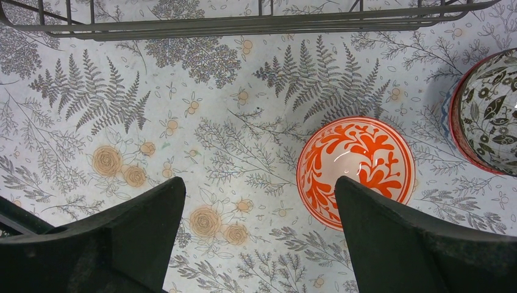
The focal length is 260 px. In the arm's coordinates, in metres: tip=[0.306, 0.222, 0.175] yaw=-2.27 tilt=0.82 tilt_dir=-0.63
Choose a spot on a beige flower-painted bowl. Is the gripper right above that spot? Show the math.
Beige flower-painted bowl: at (356, 149)
Where the gripper would land: (271, 157)
Gap right in the picture ≈ 0.097 m
Gap up in the picture ≈ 0.011 m
Picture right, in the arm's axes = (cos(yaw), sin(yaw)) = (cos(-2.27), sin(-2.27)) = (-0.644, -0.765)
Picture up, in the arm's axes = (-sin(yaw), cos(yaw)) = (0.765, -0.644)
Move = gap right × picture right + gap up × picture up = 0.097 × (-0.644, -0.765) + 0.011 × (0.765, -0.644) = (-0.054, -0.081) m
Goal = tip + move = (0.306, 0.222) + (-0.054, -0.081) = (0.252, 0.141) m
Distance to move = √((-0.054)² + (-0.081)²) = 0.097 m
Lined up (within 0.02 m)? 0.097 ≥ 0.02, so no
